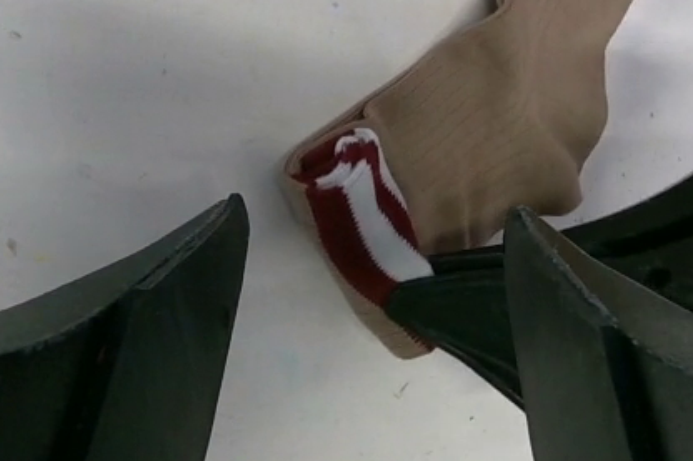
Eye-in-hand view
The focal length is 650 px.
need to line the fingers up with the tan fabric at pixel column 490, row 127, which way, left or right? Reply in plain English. To grasp the tan fabric at pixel column 490, row 127, the jaws have to slide right.
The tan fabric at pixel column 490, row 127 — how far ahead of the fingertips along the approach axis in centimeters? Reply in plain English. Ignoring sideways offset, the tan fabric at pixel column 490, row 127 is ahead of the fingertips along the gripper's pointing direction by 7.5 centimeters.
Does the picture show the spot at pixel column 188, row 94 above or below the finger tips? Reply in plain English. In the picture, the spot at pixel column 188, row 94 is above the finger tips.
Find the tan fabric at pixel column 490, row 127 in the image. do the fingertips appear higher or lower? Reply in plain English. In the image, the fingertips appear lower than the tan fabric at pixel column 490, row 127.
